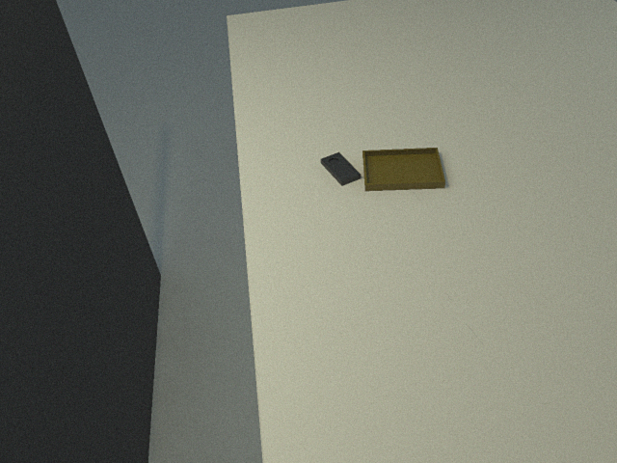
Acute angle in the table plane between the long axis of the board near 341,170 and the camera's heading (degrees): 24
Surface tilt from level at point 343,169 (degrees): 0
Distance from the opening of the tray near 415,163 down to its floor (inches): 0.4
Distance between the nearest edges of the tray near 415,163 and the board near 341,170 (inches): 0.2
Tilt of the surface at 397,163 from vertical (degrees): 90
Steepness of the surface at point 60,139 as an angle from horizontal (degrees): 90
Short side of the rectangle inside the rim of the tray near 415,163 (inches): 3.0
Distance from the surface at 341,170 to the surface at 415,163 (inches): 4.4
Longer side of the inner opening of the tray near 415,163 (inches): 4.2
